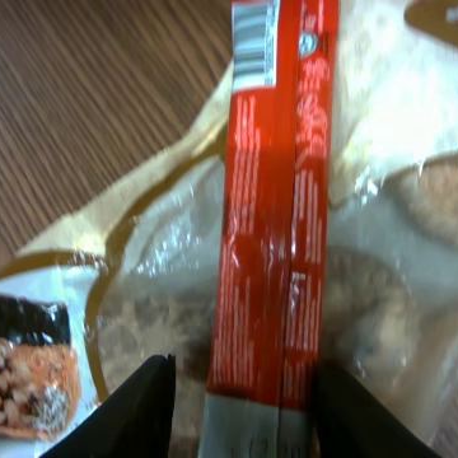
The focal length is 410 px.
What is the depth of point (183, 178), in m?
0.122
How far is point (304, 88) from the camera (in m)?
0.110
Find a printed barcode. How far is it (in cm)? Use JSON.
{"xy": [257, 36], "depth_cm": 11.5}
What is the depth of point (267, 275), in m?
0.101
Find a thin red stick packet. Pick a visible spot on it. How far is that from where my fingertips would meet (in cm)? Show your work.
Where the fingertips would meet: at (246, 378), depth: about 9.5 cm
Thin red stick packet: at (285, 31), depth: about 11.3 cm
Ahead = object depth - fingertip depth = 11.3 - 9.5 = 1.8 cm
Right of the fingertips: about 1.1 cm
Down from the fingertips: about -8.9 cm
Distance = sqrt(ahead^2 + right^2 + down^2) = sqrt(1.8^2 + 1.1^2 + (-8.9)^2) = 9.1 cm
